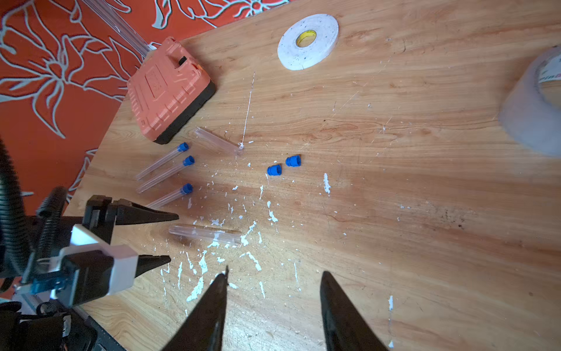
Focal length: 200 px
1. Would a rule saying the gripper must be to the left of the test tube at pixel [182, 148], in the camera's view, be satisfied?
no
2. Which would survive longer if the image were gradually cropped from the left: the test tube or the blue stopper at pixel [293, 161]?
the blue stopper
